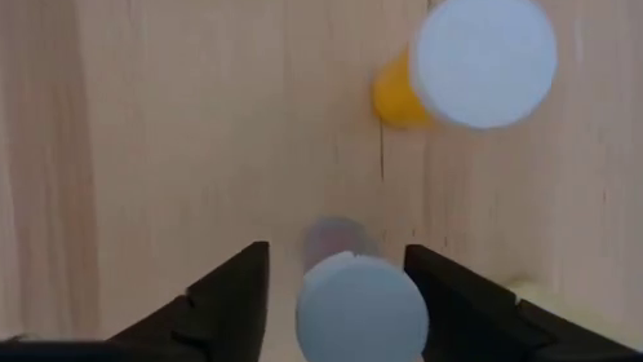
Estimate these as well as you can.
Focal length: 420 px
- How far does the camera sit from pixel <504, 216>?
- 14.3 cm.
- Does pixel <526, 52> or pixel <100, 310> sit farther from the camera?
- Pixel <100, 310>.
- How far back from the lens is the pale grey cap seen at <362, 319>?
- 7.8 cm.
